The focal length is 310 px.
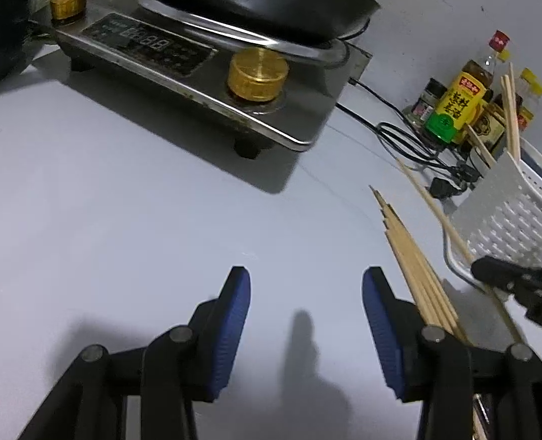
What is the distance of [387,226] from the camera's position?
10.77 inches

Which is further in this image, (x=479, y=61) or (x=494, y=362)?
(x=479, y=61)

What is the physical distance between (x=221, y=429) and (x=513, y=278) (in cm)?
20.4

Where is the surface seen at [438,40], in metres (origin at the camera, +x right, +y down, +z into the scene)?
(0.331, -0.358, 0.473)

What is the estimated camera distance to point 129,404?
111 mm

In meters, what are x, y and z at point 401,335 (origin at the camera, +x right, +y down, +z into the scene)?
(0.036, 0.034, 0.078)

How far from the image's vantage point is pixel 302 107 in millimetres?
208

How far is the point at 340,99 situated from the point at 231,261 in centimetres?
39.6

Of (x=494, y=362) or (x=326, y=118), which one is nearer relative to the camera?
(x=494, y=362)

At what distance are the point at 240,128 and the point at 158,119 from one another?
0.332 feet

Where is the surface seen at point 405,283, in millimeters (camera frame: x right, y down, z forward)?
(108, 53, 231)

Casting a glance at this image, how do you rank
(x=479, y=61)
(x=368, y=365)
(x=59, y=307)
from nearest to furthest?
(x=59, y=307)
(x=368, y=365)
(x=479, y=61)

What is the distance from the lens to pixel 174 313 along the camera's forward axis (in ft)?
0.502

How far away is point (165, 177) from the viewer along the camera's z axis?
0.217 meters

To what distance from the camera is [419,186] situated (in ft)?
1.158

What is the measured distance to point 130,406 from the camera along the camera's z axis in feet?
0.363

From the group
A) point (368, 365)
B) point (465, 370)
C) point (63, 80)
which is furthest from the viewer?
point (63, 80)

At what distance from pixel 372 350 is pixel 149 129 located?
245mm

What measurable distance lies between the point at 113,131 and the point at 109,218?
3.72 inches

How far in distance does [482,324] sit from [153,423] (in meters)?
0.286

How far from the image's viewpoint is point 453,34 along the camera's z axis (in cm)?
45.4

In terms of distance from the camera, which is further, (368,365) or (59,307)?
(368,365)

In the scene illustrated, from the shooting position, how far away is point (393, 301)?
93 mm
